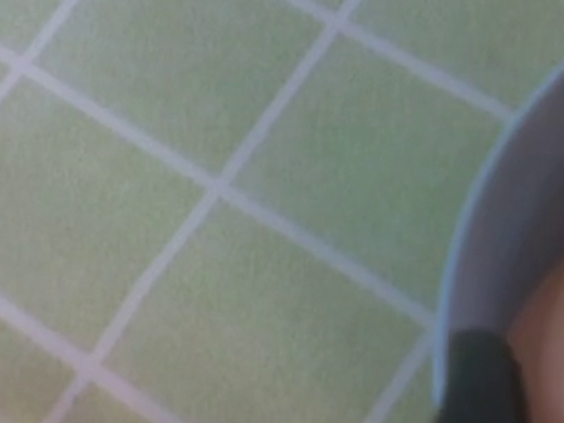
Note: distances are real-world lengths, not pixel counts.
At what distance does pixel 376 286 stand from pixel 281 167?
0.028 meters

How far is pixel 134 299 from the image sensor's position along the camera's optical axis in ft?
0.639

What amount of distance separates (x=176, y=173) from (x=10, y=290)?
3.6 cm

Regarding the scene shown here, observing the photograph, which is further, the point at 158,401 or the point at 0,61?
the point at 0,61

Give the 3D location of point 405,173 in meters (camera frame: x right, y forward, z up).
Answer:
(0.022, 0.193, 0.007)

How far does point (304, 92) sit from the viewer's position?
0.201 metres

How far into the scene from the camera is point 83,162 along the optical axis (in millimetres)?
204

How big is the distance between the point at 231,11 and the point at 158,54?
1.6cm

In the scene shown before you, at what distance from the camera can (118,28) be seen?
0.211 meters

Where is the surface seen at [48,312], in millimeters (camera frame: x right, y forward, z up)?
(-41, 197, -18)

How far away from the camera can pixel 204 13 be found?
0.209 m

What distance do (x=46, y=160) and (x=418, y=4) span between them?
0.242 feet

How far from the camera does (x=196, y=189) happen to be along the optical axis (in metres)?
0.199

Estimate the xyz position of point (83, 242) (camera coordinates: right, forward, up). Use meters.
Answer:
(-0.035, 0.199, -0.006)

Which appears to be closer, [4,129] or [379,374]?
[379,374]

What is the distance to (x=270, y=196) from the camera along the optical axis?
0.643 feet

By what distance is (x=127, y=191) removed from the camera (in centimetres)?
20.1

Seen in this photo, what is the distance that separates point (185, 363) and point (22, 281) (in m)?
0.034

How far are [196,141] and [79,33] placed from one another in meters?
0.033

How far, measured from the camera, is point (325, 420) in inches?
7.18
